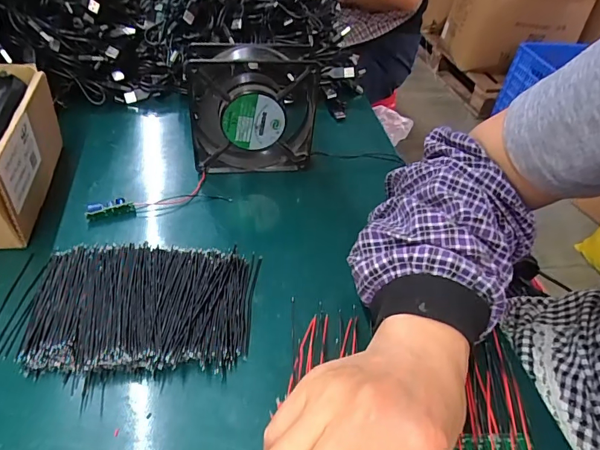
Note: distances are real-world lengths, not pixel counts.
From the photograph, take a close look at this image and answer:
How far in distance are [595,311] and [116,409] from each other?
0.385 m

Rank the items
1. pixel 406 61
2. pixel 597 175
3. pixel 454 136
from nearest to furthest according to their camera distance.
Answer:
1. pixel 597 175
2. pixel 454 136
3. pixel 406 61

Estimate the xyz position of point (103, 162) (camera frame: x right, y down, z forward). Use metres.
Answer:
(-0.207, -0.066, 0.436)

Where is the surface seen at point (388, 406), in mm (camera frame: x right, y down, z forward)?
(39, 80, 185)

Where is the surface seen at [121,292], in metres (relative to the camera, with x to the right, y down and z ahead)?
(-0.131, 0.049, 0.301)

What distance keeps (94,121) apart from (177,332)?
315mm

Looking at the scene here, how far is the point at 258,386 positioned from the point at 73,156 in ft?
1.072

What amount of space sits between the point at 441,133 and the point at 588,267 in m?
1.261

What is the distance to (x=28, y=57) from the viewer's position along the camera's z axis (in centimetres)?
44.9

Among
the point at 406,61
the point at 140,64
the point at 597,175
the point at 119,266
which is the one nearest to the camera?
the point at 597,175

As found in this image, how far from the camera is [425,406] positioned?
0.190 metres

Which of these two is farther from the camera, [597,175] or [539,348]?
[539,348]

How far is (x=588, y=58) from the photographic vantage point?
0.276 meters

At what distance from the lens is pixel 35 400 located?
0.259 meters

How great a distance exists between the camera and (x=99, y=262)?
0.319m

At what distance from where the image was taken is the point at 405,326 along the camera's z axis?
25.1 cm

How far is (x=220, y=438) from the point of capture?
25.4cm

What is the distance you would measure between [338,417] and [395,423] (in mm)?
24

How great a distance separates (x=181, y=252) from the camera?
0.338 metres

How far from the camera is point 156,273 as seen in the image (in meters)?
0.320

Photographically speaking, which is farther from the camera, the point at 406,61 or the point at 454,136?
the point at 406,61

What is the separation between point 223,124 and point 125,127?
6.24 inches

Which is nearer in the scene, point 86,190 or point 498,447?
point 498,447
